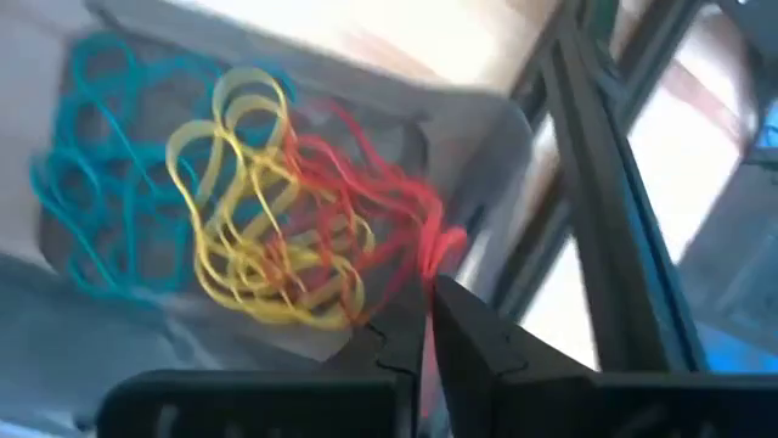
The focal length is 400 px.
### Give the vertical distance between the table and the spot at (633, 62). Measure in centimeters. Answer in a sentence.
Its height is 1.7 cm.

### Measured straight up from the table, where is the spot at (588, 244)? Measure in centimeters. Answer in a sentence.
Its height is 10.8 cm.

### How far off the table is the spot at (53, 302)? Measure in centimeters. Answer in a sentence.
Its height is 0.0 cm.

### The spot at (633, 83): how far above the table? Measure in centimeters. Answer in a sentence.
Its height is 1.9 cm.

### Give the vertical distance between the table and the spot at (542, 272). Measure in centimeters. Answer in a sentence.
It's 1.8 cm up.

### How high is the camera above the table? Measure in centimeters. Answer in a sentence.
It's 21.8 cm up.

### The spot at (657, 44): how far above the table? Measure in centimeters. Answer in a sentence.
Its height is 1.7 cm.

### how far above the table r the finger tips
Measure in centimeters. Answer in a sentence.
I'd estimate 12.2 cm.

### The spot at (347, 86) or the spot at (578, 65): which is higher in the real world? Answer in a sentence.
The spot at (578, 65) is higher.

